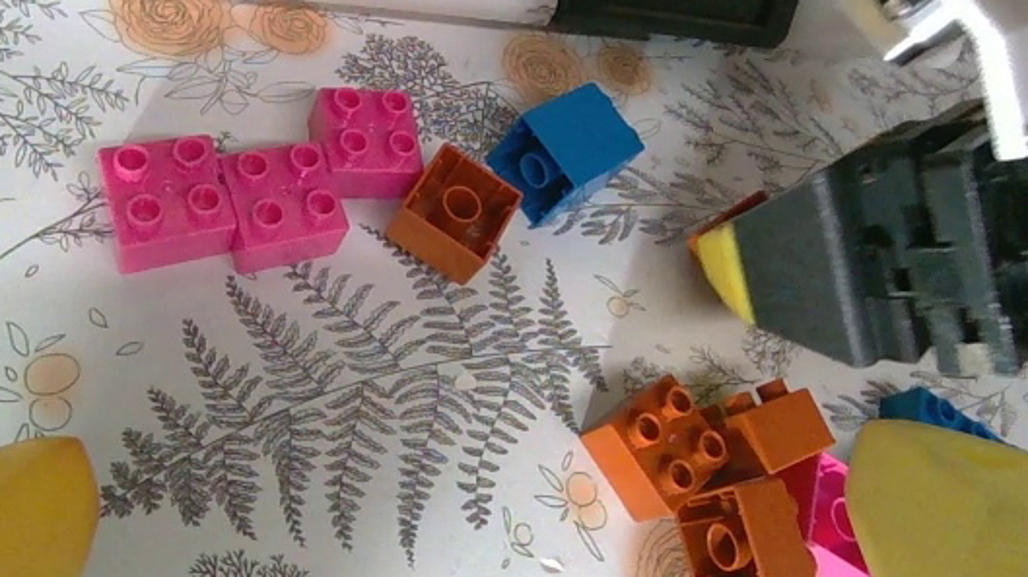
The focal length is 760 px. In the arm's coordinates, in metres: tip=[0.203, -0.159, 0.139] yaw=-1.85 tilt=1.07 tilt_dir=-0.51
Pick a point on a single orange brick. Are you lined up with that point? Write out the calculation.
Single orange brick: at (453, 210)
Spot straight below the gripper: (279, 573)
Gap right in the picture: about 0.042 m
Gap up in the picture: about 0.108 m
Picture right, in the arm's axes = (cos(yaw), sin(yaw)) = (cos(-1.85), sin(-1.85)) = (-0.276, -0.961)
Picture up, in the arm's axes = (-sin(yaw), cos(yaw)) = (0.961, -0.276)
Move = gap right * picture right + gap up * picture up = 0.042 * (-0.276, -0.961) + 0.108 * (0.961, -0.276) = (0.092, -0.070) m
Goal = tip + move = (0.203, -0.159) + (0.092, -0.070) = (0.295, -0.229) m
Length of the move = sqrt(0.092^2 + (-0.070)^2) = 0.116 m
Lined up (within 0.02 m)? 0.116 >= 0.02, so no
